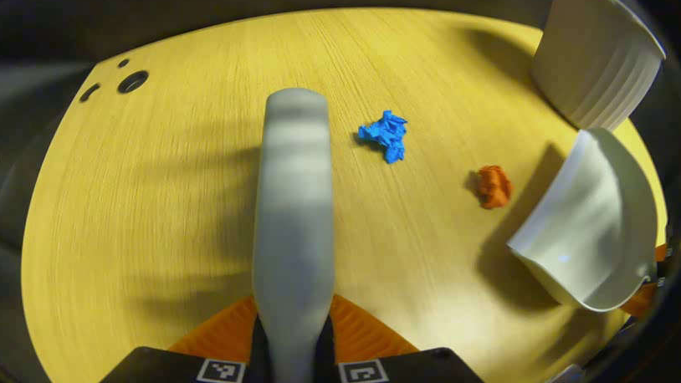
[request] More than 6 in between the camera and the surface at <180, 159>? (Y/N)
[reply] Y
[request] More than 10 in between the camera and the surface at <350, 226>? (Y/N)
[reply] N
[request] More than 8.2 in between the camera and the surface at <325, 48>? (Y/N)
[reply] Y
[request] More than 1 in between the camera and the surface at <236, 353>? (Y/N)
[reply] Y
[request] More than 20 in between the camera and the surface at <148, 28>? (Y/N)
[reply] N
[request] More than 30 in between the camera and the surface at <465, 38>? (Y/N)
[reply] N
